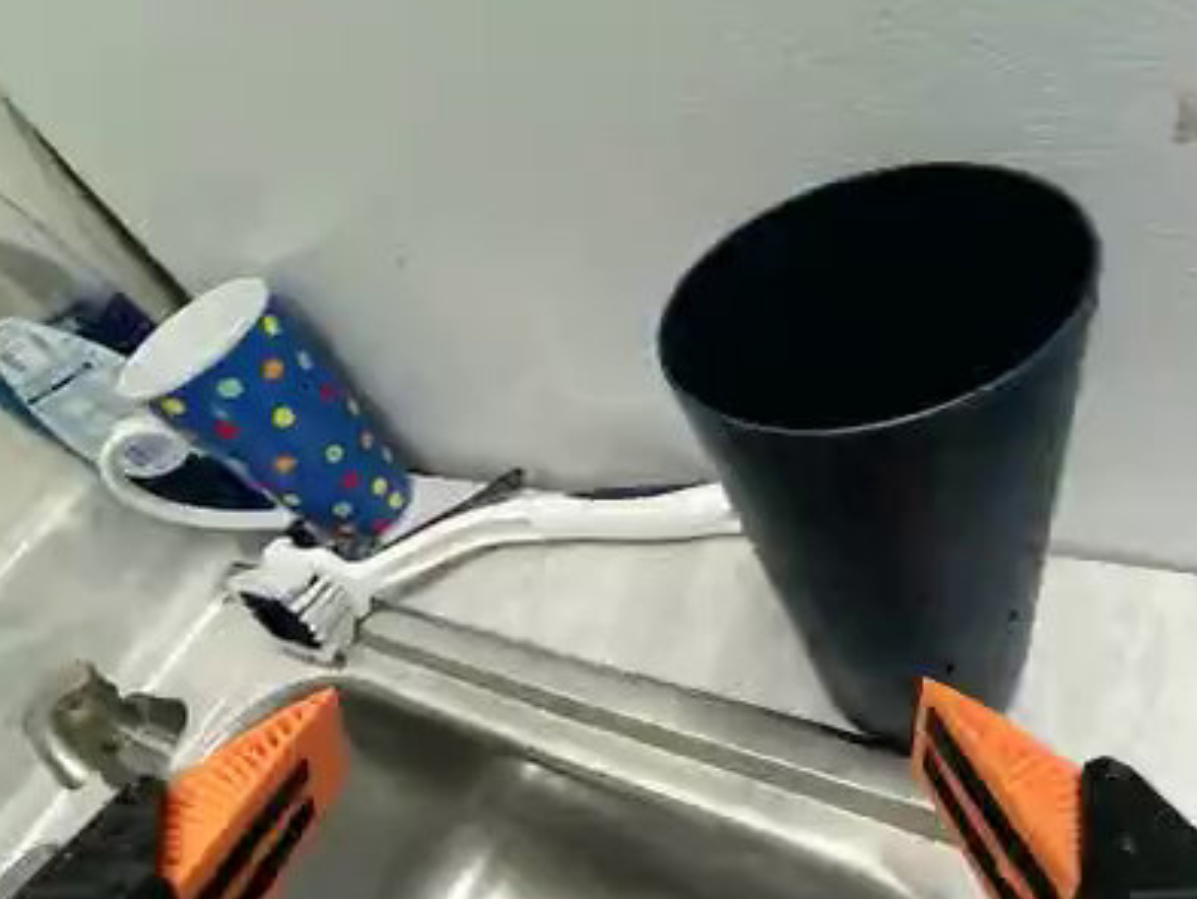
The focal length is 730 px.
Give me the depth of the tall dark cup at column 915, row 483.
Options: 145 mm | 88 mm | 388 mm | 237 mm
145 mm
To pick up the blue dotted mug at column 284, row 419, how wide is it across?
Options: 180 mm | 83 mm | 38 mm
83 mm
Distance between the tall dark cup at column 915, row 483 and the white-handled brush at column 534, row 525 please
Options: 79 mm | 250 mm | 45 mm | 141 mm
250 mm
